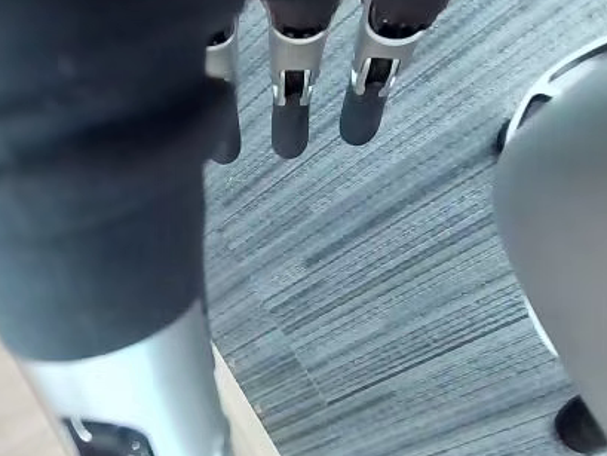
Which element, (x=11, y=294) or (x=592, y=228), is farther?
(x=592, y=228)

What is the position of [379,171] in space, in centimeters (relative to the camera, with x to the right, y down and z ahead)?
(9.5, -7.3, 60.8)

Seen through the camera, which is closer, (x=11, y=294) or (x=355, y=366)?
(x=11, y=294)

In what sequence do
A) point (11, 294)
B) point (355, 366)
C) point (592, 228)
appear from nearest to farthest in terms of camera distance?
point (11, 294)
point (592, 228)
point (355, 366)

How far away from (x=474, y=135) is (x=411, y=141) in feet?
0.225

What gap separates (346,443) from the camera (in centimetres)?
65.6

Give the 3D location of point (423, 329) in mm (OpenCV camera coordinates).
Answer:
(155, 133, 613)

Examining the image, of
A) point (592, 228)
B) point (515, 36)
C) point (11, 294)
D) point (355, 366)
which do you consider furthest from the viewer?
point (355, 366)

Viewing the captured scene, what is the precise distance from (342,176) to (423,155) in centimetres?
10.3

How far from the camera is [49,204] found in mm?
42

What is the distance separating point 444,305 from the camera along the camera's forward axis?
23.72 inches

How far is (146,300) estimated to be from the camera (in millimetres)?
52

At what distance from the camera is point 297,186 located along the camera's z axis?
2.108 feet

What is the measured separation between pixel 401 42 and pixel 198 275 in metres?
0.105

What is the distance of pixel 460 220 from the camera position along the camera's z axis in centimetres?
58.8

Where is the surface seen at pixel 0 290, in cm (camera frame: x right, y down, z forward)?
(-3.3, 0.7, 4.5)

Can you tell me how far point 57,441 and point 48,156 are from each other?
2.808 feet

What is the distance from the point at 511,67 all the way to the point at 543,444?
449 millimetres

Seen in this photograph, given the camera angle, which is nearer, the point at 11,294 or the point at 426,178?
the point at 11,294

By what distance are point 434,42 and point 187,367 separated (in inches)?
23.14

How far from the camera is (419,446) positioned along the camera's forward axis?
62.8cm

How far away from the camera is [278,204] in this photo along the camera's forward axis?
25.72 inches

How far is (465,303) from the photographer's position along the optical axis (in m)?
0.596
